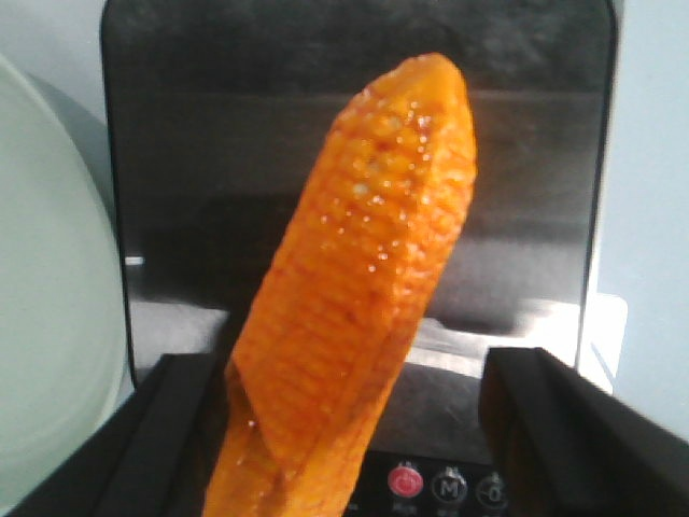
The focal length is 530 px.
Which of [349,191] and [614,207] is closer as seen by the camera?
[349,191]

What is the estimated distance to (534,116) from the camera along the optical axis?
138 millimetres

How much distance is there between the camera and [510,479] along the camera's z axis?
102mm

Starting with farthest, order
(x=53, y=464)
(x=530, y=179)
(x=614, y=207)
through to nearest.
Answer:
(x=53, y=464) → (x=614, y=207) → (x=530, y=179)

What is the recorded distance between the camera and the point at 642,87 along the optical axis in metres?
0.168

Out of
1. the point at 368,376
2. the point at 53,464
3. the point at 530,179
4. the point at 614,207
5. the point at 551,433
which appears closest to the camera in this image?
the point at 551,433

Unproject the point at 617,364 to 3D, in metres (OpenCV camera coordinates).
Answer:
(0.096, 0.041, 0.186)

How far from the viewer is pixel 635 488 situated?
0.079 metres

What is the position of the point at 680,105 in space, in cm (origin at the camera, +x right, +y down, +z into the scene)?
(10.6, -4.4, 16.7)

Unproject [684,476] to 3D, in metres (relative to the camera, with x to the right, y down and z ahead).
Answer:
(0.048, 0.032, 0.075)

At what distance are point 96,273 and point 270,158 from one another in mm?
91

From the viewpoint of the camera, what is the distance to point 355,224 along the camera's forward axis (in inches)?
4.34

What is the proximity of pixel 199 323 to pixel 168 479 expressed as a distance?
0.307ft

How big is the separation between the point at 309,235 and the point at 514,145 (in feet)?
0.207

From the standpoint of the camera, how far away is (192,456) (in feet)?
0.279

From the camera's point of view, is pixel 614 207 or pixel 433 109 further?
pixel 614 207

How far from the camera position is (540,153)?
14.0cm

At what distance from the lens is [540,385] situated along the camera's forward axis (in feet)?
0.349

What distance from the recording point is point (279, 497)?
0.397 ft

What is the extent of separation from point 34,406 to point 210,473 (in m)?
0.154

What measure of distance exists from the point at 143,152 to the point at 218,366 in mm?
80

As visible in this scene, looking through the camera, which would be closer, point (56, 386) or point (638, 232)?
point (638, 232)
